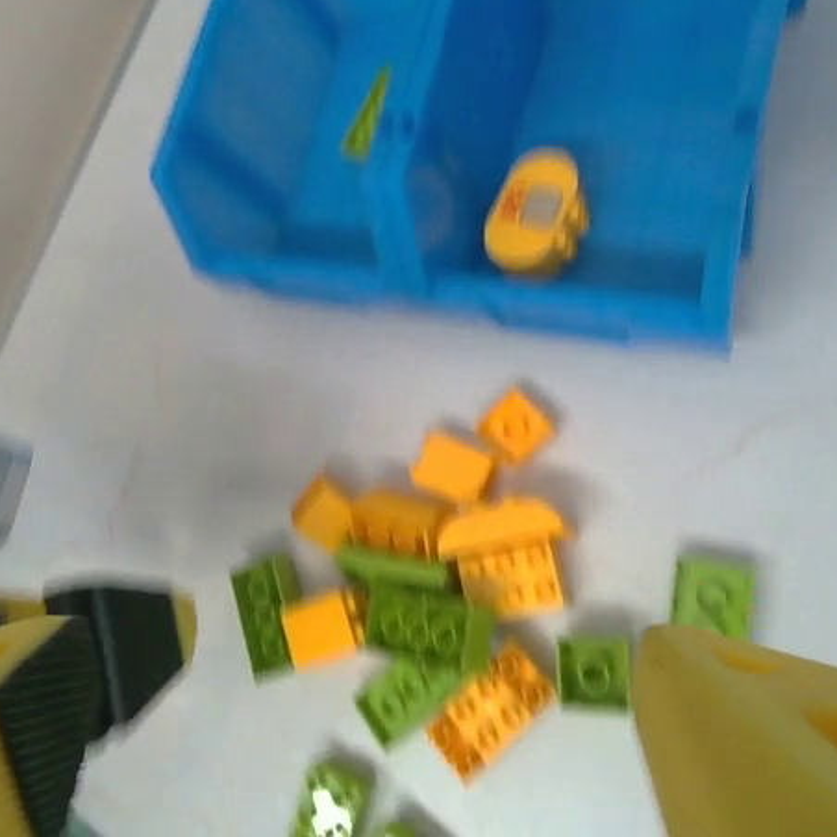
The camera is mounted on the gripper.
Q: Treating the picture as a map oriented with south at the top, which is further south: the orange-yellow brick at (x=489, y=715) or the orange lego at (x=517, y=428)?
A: the orange lego
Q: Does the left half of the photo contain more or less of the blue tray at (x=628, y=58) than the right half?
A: less
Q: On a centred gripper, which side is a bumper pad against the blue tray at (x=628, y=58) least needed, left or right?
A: left
